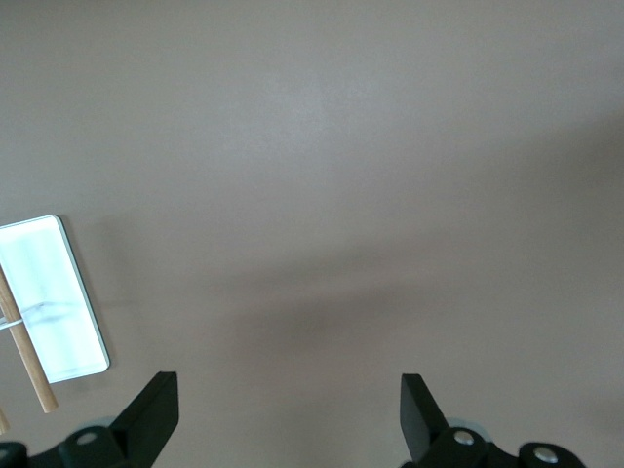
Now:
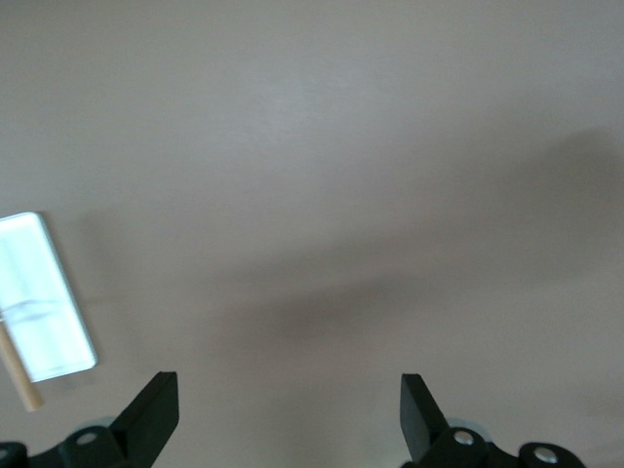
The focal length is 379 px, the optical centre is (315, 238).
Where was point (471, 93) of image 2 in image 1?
[488, 105]
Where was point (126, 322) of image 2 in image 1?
[140, 326]
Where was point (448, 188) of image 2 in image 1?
[463, 199]
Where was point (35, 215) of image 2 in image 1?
[55, 219]
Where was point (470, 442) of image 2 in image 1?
on the gripper
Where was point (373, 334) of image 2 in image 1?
[386, 343]
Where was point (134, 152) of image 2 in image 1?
[153, 158]
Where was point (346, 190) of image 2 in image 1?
[362, 199]
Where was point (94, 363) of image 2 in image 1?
[107, 366]
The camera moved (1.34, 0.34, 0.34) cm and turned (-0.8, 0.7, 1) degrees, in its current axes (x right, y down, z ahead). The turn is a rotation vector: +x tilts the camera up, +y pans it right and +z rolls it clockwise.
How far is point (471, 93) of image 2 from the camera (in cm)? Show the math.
In image 1: (488, 105)
Lens distortion: small
With the camera's turn undone = (488, 105) rotated by (0.8, -0.7, -1) degrees = (481, 97)
Disparity in x = 481 - 471 = 10 px
Pixels from centre = 481 - 315 = 166 px
Depth = (focal length * move right - pixels from centre * move ahead) / disparity = (379 * 1.34 - 166 * 0.34) / 10 = (507.86 - 56.44) / 10 = 451.42 / 10 = 45.1 cm
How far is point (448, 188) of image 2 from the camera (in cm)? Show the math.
In image 1: (463, 199)
Lens distortion: small
With the camera's turn undone = (463, 199) rotated by (0.8, -0.7, -1) degrees = (457, 191)
Disparity in x = 457 - 448 = 9 px, too small to triangulate
Depth ≈ 48.1 cm
